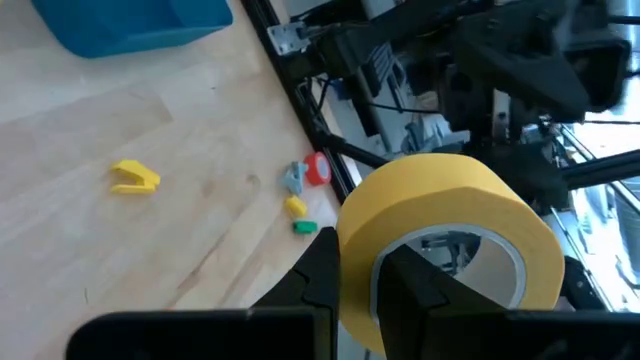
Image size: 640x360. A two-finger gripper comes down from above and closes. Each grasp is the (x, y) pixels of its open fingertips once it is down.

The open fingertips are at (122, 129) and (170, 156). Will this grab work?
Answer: No

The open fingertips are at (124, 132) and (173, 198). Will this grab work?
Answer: No

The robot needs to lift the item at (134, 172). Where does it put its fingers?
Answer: [[131, 153], [134, 204]]

